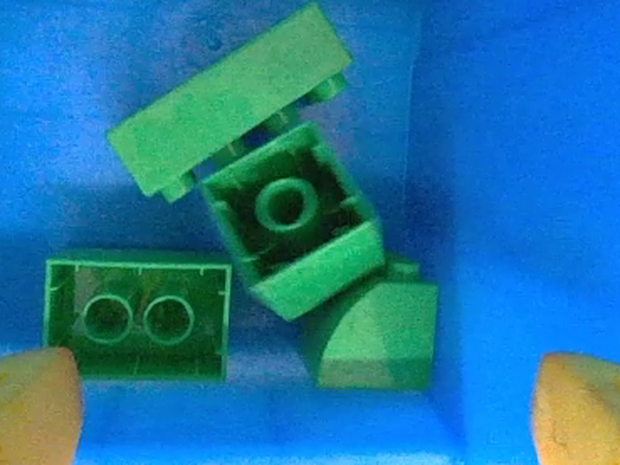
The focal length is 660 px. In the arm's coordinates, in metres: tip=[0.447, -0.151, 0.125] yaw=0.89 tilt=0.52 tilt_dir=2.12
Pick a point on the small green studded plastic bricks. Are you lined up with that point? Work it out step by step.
Small green studded plastic bricks: at (279, 198)
Going straight down, the gripper lands at: (255, 293)
Offset right in the image ≈ 0.008 m
Offset up in the image ≈ 0.022 m
Image right, in the arm's axes = (cos(yaw), sin(yaw)) = (cos(0.89), sin(0.89)) = (0.629, 0.777)
Image up, in the arm's axes = (-sin(yaw), cos(yaw)) = (-0.777, 0.629)
Move = offset right × image right + offset up × image up = 0.008 × (0.629, 0.777) + 0.022 × (-0.777, 0.629) = (-0.012, 0.020) m
New position = tip + move = (0.447, -0.151) + (-0.012, 0.020) = (0.435, -0.131) m
Distance to move = √((-0.012)² + 0.020²) = 0.023 m
Lined up (within 0.02 m)? 0.023 ≥ 0.02, so no
